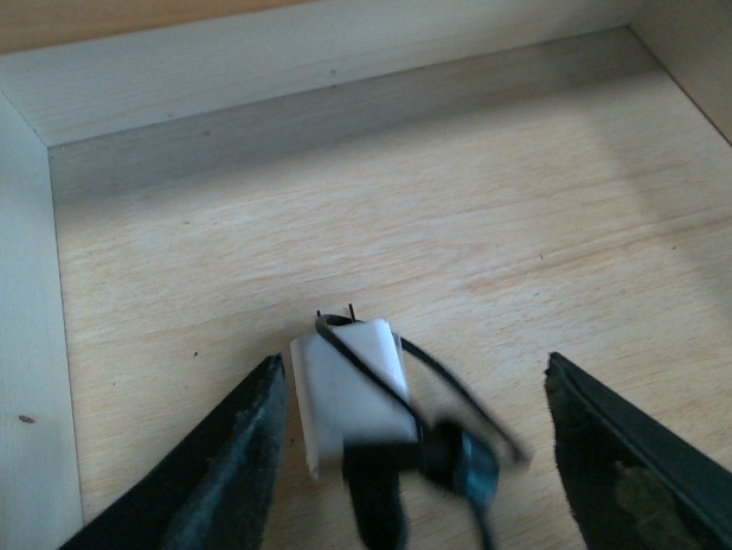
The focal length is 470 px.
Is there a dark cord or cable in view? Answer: Yes, a dark cord is in view.
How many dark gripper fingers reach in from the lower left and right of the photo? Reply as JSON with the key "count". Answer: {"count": 2}
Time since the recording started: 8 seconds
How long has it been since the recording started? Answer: It has been 8 seconds since the recording started.
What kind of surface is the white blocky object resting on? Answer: It is resting on a pale wooden surface with raised sides, like the inside of a drawer or box.
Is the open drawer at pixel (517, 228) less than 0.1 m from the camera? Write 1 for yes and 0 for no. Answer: 0
